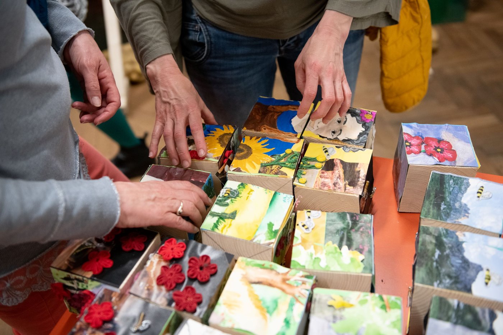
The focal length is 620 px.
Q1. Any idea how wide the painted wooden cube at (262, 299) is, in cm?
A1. 10.9 cm

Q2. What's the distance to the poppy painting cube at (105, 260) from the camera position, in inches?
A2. 28.3 in

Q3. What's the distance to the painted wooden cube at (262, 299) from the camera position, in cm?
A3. 68.1 cm

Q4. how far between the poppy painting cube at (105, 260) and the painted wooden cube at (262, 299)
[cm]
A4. 19.0 cm

